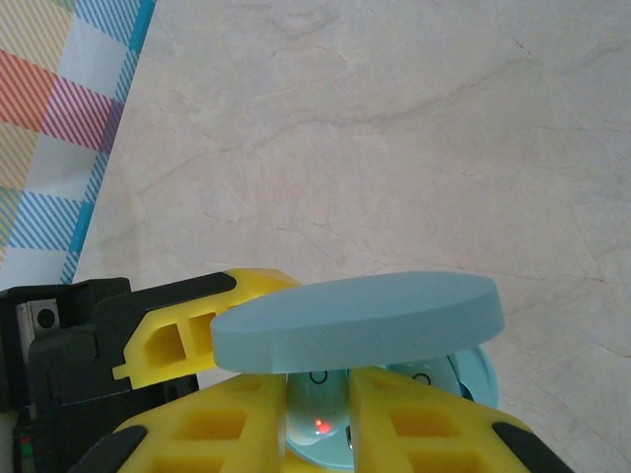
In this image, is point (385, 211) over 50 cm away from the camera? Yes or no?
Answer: no
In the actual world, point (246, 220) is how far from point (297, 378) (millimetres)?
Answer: It comes to 367 mm.
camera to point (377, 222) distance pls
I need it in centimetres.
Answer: The depth is 36.7 cm.
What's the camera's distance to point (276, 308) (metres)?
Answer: 0.079 m, roughly.
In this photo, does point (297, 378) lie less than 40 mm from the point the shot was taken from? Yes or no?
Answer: no
